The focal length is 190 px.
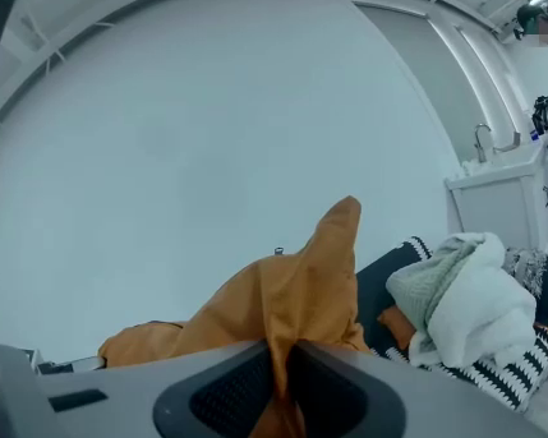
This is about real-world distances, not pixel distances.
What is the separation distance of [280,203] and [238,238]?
219 mm

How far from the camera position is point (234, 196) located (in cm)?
77.4

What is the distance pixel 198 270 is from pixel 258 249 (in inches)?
10.02

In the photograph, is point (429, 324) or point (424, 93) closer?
point (429, 324)

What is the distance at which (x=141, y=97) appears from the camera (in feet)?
2.570

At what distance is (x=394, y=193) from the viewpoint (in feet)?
2.788

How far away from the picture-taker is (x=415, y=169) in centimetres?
88.1

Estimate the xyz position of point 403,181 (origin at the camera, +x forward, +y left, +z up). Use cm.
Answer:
(86.3, -64.7, 20.5)

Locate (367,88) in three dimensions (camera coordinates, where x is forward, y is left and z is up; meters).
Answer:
(0.904, -0.488, 0.727)

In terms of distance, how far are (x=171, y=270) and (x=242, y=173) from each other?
0.483 metres

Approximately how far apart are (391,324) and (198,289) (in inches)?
31.02

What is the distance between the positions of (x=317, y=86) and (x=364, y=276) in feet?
3.082

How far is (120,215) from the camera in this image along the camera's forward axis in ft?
2.356

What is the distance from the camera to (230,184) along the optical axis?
2.552 ft

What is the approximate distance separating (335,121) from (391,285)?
76.7cm

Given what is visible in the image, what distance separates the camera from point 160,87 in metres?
0.797

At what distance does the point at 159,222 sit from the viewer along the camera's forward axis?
73.2cm

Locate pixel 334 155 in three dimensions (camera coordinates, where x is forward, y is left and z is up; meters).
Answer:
(0.836, -0.265, 0.292)

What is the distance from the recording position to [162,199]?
2.441 feet

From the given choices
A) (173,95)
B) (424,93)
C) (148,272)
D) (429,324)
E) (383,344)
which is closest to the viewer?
(429,324)

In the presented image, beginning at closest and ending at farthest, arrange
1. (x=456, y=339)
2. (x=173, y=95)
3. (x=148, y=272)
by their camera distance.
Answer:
(x=456, y=339), (x=148, y=272), (x=173, y=95)

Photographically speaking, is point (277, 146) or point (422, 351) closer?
point (422, 351)
